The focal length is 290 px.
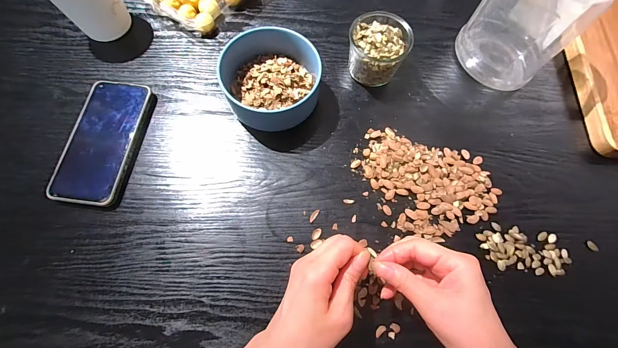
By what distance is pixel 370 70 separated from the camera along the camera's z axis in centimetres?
37.0

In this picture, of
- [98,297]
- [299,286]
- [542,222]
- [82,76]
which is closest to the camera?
[299,286]

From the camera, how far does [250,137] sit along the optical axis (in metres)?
0.378

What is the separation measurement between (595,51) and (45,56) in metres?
0.777

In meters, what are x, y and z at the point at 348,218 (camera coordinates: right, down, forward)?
(0.047, 0.053, 0.339)

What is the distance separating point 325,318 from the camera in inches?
9.03

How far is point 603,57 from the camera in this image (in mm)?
407

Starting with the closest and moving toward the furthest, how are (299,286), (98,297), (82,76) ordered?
(299,286)
(98,297)
(82,76)

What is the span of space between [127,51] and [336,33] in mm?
304

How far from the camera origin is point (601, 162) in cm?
36.9

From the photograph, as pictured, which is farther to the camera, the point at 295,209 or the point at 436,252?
the point at 295,209

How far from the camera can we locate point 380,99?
396mm

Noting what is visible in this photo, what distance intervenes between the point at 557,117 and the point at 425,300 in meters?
0.350

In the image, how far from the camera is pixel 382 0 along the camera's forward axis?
1.483ft

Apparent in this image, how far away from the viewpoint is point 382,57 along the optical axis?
1.163 ft

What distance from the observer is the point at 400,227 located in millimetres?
335

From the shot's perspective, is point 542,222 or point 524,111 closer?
point 542,222

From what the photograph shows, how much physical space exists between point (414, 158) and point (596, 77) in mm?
292

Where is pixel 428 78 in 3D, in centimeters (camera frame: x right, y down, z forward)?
(17.1, -13.6, 40.9)

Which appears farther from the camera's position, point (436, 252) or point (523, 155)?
point (523, 155)

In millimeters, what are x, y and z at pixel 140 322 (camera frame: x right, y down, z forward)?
(-173, 153, 295)

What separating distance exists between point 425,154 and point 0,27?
1.965 feet

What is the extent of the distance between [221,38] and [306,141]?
0.209 metres
